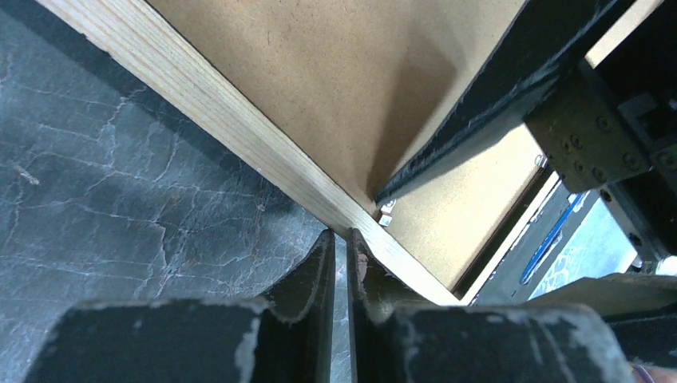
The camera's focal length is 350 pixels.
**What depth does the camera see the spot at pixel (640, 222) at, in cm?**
It's about 13.2cm away.

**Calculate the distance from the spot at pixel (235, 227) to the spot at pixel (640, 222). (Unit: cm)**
Estimated: 15.8cm.

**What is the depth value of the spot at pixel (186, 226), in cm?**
Maybe 12.6cm.

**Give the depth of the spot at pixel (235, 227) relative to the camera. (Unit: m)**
It's about 0.138m away.

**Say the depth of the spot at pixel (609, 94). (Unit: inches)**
4.4in or so.

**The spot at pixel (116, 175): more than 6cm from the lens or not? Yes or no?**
yes

